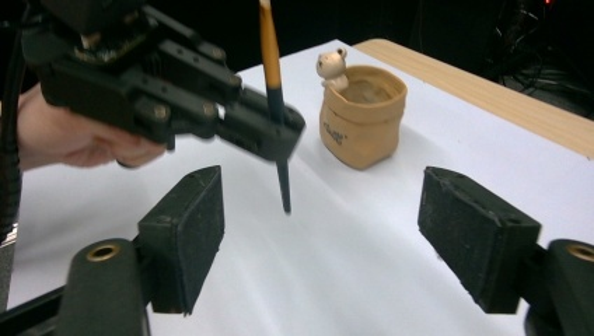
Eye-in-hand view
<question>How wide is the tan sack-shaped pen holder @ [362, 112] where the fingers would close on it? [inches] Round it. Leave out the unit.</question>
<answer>3</answer>
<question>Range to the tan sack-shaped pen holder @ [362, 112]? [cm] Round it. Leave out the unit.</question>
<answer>26</answer>
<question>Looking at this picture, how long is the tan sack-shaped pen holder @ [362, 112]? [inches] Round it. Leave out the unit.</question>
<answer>4</answer>
